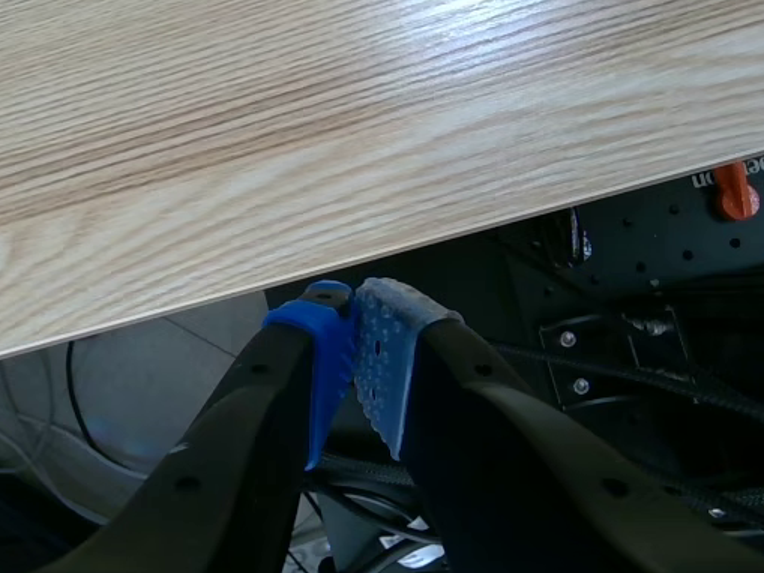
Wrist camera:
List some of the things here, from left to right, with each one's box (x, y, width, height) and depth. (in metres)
black cable: [312, 482, 128, 61], 0.338 m
black cable: [317, 452, 96, 34], 0.361 m
orange plastic knob: [714, 162, 45, 58], 0.350 m

